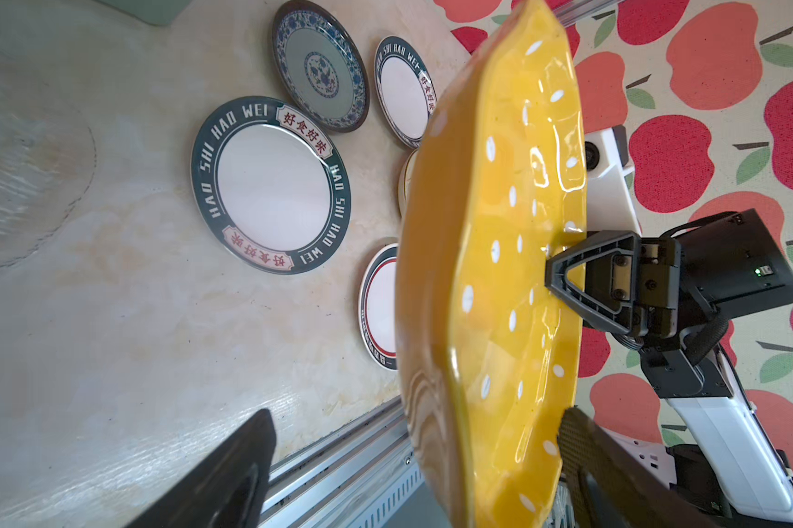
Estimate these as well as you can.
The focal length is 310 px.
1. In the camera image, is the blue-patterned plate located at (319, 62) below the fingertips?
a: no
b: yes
a
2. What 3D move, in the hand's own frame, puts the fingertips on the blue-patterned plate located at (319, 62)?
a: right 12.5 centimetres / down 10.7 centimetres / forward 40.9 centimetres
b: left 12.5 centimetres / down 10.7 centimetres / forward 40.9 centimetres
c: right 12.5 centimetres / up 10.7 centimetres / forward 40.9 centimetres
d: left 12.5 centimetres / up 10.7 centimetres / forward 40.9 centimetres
d
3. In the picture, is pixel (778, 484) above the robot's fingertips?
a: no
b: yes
a
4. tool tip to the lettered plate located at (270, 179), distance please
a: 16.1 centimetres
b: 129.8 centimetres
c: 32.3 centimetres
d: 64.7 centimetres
c
